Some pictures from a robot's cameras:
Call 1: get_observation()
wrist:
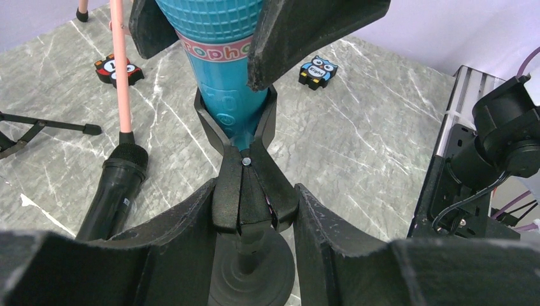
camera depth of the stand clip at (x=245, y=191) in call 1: 125 millimeters
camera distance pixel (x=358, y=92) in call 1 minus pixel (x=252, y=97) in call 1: 363 millimeters
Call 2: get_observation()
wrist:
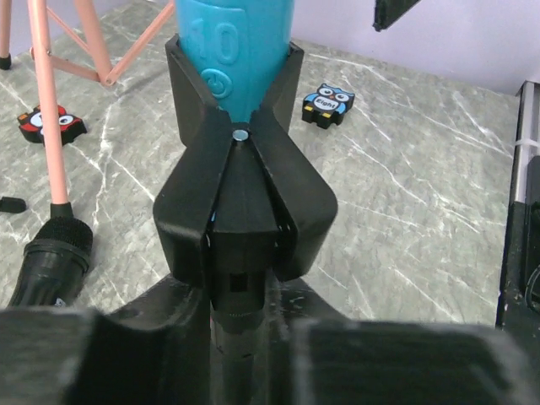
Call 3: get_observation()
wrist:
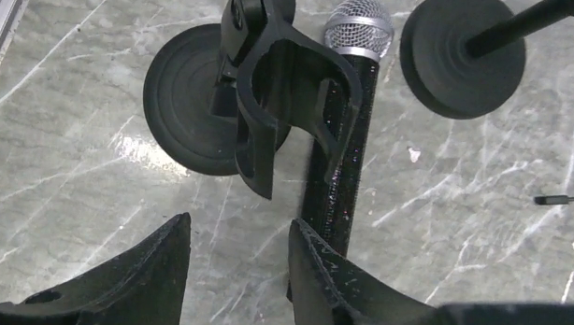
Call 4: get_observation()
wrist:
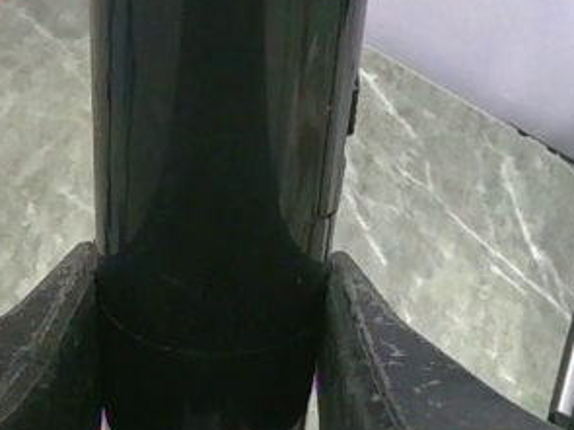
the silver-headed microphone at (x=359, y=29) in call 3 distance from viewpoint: 291 millimeters
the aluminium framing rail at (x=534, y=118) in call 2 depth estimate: 490 millimeters
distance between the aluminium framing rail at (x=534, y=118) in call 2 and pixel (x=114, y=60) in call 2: 604 millimeters
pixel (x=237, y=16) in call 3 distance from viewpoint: 141 millimeters
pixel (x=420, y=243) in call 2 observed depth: 350 millimeters
